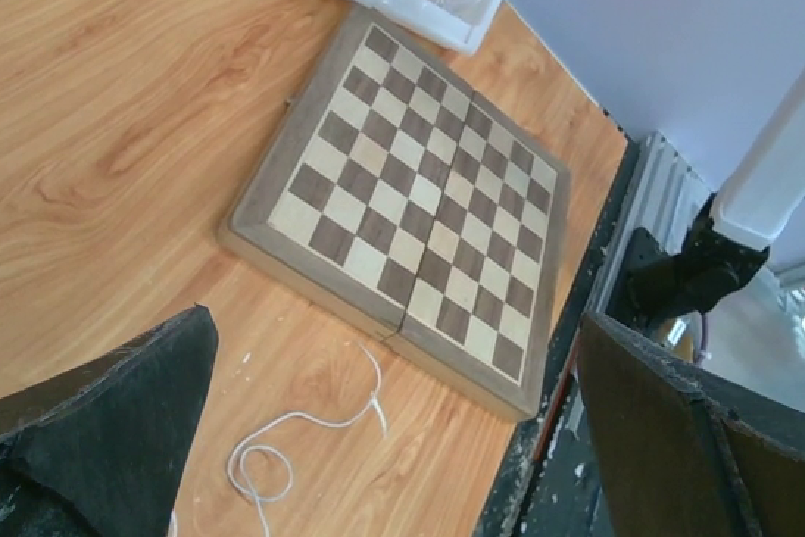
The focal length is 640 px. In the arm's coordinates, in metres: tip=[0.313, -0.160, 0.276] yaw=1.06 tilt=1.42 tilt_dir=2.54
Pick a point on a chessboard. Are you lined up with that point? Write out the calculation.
Chessboard: pixel (398, 214)
Spot straight below the gripper: (135, 478)
Error right in the image ≈ 0.155 m
Error up in the image ≈ 0.212 m
Image right, in the arm's axes = (cos(yaw), sin(yaw)) = (cos(1.06), sin(1.06)) = (0.489, 0.872)
Image up, in the arm's axes = (-sin(yaw), cos(yaw)) = (-0.872, 0.489)
Move = error right * image right + error up * image up = 0.155 * (0.489, 0.872) + 0.212 * (-0.872, 0.489) = (-0.109, 0.239) m
Goal = tip + move = (0.313, -0.160) + (-0.109, 0.239) = (0.204, 0.079) m
Length of the move = sqrt((-0.109)^2 + 0.239^2) = 0.263 m
Lined up (within 0.02 m)? 0.263 >= 0.02, so no
